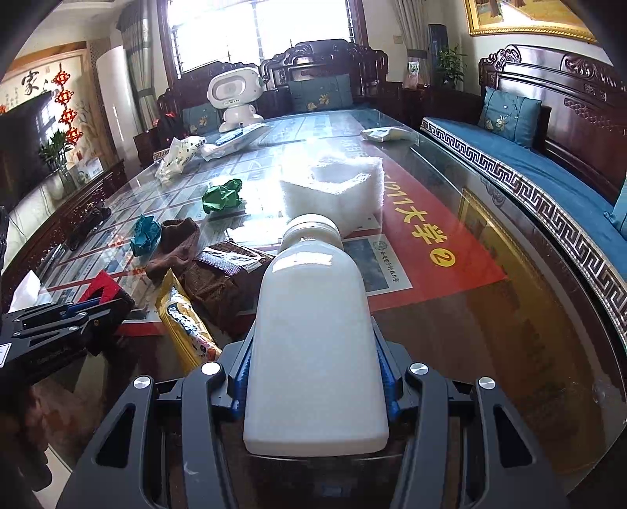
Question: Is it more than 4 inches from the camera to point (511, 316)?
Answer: yes

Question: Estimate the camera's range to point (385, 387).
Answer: Maybe 2.8 inches.

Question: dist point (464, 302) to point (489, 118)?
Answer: Around 62.0 inches.

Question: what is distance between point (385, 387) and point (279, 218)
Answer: ~8.8 inches

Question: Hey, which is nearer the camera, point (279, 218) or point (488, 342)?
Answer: That would be point (488, 342).

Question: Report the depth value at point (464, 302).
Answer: 6.0 inches, roughly.

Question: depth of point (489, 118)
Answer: I'd say 38.3 inches.

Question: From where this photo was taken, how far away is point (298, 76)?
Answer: It's 63.7 inches away.

